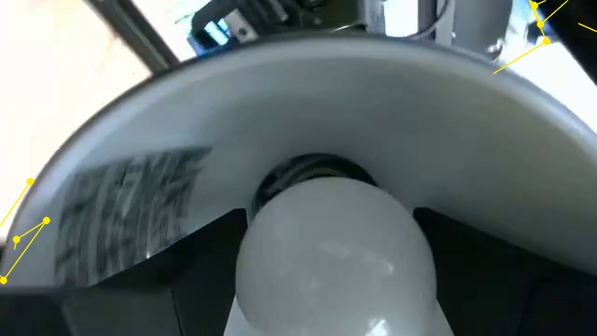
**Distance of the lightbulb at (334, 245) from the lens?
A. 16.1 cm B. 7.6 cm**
B

